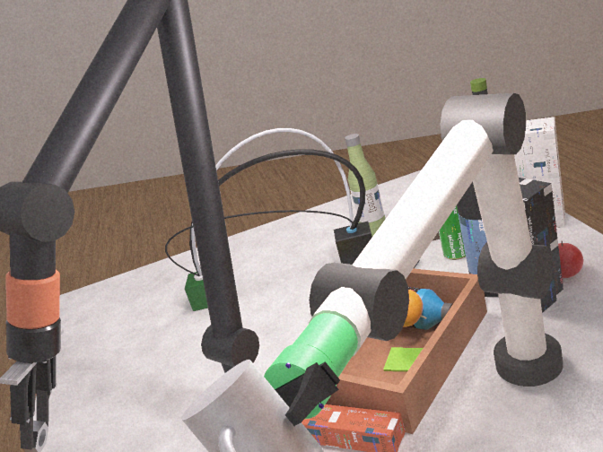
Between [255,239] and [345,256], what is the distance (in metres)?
0.351

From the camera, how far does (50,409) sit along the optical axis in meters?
1.249

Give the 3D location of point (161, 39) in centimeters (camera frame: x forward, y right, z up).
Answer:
(89.7, -18.3, 24.5)

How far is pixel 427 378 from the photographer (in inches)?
39.13

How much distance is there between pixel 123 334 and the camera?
1.425m

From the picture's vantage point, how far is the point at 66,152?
2.412 feet

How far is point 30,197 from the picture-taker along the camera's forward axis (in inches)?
26.99

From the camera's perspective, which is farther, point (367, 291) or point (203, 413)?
point (367, 291)

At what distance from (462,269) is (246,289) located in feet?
1.486

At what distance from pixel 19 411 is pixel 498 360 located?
0.650m

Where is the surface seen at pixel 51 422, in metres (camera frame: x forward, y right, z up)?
(1.211, -0.442, -0.349)

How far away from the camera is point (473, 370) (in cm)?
104.9

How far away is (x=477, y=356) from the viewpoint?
1.076m

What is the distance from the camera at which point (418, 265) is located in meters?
1.363

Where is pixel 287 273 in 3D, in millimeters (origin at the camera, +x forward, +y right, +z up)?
(1476, -30, -101)

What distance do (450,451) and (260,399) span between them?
0.494 m

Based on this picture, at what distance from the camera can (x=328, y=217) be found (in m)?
1.671

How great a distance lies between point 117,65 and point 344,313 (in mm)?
395

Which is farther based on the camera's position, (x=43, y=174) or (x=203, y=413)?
(x=43, y=174)

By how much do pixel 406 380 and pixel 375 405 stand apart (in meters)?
0.062
